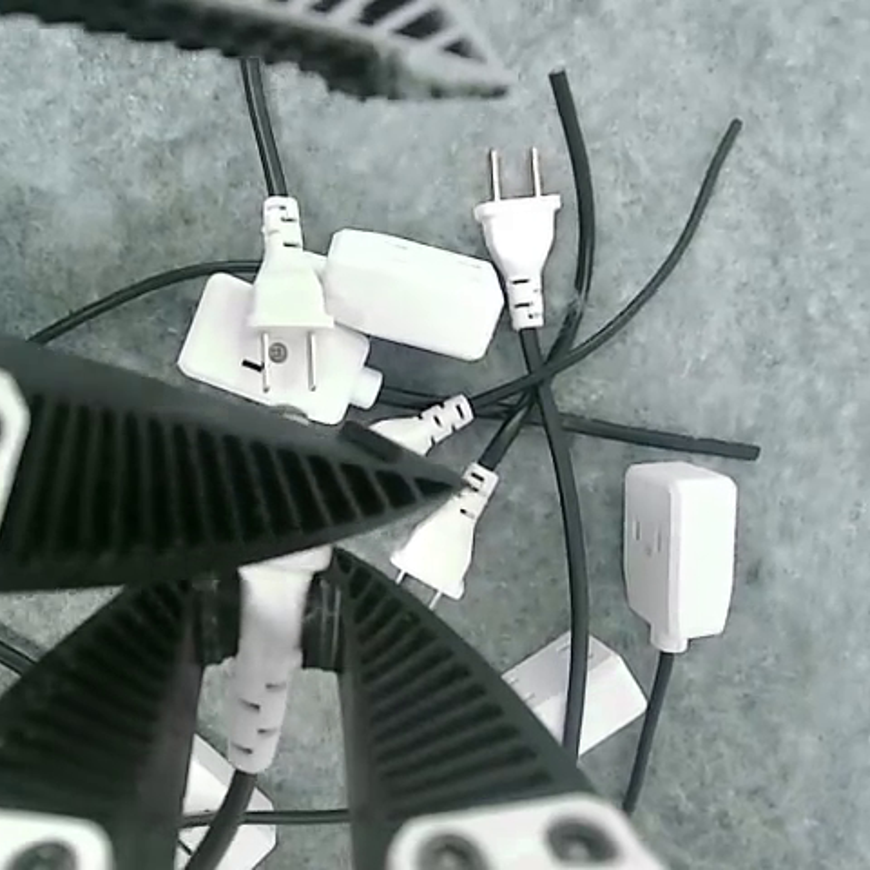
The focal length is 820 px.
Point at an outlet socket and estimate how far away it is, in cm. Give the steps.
Position in the image: (678, 526)
Endpoints: (680, 461), (680, 653)
Size in pixels = 653 - 461 = 192 px
True size ~ 5.8 cm
Depth = focal length * true size / size in pixels = 820 * 5.8 / 192 = 24.8 cm
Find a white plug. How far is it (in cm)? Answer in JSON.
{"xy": [269, 660], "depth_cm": 12.8}
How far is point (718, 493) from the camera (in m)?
0.23
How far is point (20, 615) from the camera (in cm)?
24.8
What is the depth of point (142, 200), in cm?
23.9
